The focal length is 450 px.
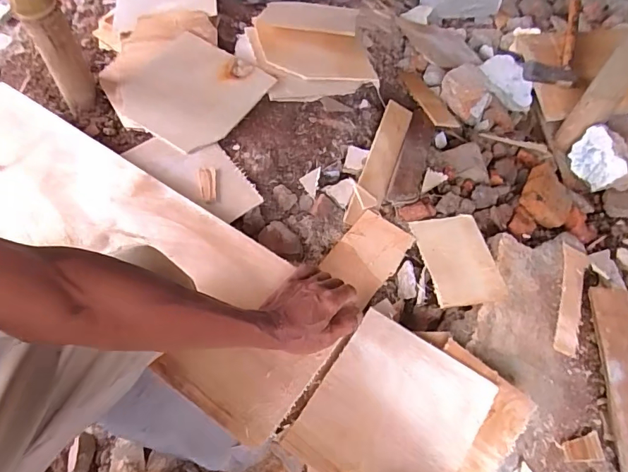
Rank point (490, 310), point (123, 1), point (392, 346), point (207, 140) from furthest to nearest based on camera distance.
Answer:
point (123, 1), point (207, 140), point (490, 310), point (392, 346)

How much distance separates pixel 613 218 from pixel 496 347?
43.9 centimetres

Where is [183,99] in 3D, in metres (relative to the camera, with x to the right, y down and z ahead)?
(-0.228, -0.238, 0.782)

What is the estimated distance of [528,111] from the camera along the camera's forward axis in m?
1.024

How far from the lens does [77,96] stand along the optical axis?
82.9cm

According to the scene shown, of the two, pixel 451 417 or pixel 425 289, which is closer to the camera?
pixel 451 417

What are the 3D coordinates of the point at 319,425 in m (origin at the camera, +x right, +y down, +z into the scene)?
(0.007, 0.238, 0.563)

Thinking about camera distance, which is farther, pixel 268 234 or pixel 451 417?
pixel 268 234

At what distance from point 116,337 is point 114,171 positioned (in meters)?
0.418

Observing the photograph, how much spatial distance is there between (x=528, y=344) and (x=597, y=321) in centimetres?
11.5

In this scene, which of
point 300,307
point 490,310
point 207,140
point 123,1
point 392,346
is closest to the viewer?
point 300,307

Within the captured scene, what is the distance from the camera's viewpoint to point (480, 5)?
1107 millimetres

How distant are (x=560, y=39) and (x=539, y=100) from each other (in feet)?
0.572

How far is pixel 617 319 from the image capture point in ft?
2.203

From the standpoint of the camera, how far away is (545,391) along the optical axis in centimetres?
64.1

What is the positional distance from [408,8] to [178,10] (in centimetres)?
58.4

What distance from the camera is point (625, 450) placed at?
582 millimetres

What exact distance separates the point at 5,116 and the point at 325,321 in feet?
2.192

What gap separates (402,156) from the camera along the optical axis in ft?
2.688

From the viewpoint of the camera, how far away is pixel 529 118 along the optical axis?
103.4 centimetres

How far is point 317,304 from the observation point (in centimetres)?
54.3

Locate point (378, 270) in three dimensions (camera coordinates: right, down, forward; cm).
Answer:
(10.4, 5.6, 72.4)

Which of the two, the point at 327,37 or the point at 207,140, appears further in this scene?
the point at 327,37
